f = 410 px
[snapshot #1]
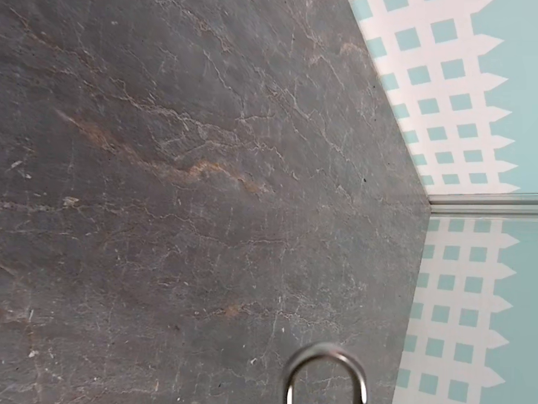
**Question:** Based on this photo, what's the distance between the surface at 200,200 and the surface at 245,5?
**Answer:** 16.2 centimeters

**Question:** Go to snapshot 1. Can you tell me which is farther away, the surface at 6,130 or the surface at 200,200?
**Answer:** The surface at 200,200

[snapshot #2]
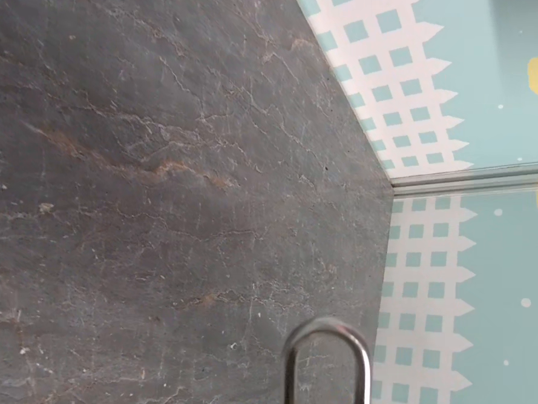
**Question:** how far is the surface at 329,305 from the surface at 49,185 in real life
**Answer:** 39.1 centimeters

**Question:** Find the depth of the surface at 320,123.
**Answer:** 57.0 centimeters

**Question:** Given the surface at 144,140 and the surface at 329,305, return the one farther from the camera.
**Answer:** The surface at 329,305

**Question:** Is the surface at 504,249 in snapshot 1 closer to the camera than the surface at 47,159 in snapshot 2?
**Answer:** No

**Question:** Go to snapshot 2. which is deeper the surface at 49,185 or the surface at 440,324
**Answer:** The surface at 440,324

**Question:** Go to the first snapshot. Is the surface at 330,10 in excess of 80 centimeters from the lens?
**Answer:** No

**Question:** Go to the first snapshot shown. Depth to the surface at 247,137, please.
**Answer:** 35.9 centimeters

